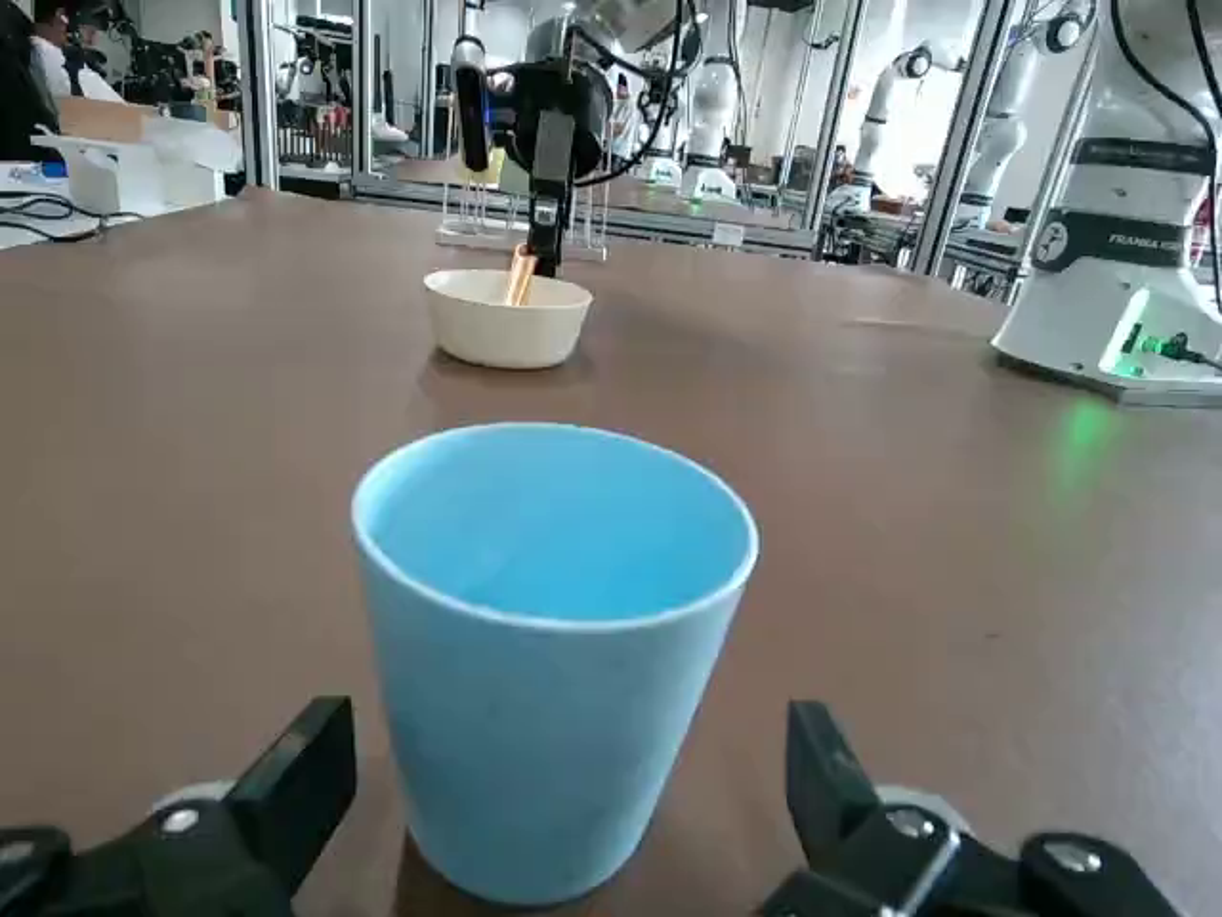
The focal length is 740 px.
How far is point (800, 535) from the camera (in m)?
0.333
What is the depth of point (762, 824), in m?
0.184
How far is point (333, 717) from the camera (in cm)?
13.1
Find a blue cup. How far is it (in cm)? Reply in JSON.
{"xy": [554, 572], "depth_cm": 17.9}
